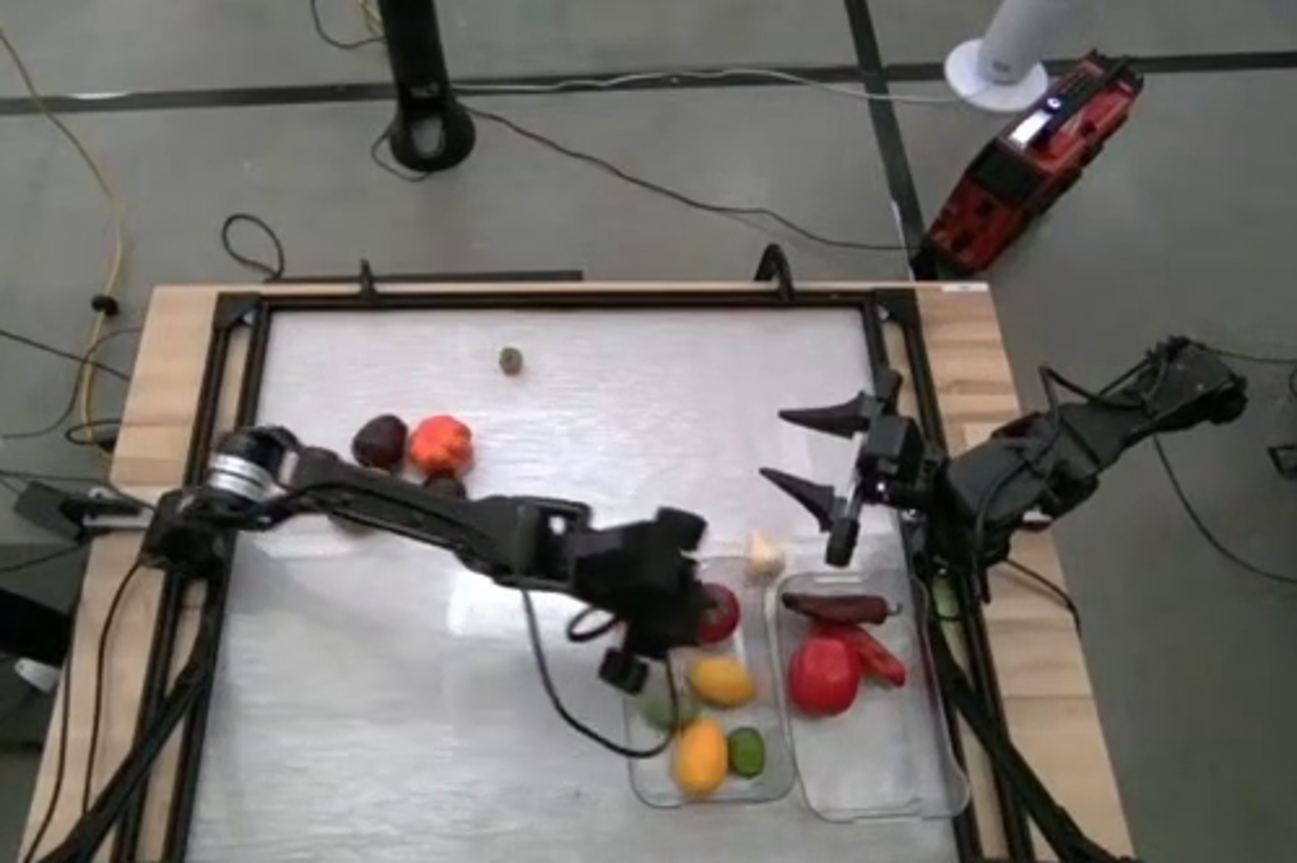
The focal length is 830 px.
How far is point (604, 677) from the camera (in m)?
0.81
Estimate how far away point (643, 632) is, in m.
0.81
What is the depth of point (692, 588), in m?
0.75
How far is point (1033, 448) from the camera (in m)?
0.62
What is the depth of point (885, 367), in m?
0.75
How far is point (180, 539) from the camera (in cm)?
88.2
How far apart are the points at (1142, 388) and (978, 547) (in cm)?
24.5
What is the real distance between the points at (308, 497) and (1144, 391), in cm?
71.8
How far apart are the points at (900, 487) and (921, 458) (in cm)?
5.7
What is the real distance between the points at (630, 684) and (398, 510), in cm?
28.3
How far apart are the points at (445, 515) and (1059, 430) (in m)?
0.52
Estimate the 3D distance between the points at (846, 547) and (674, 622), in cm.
16.5
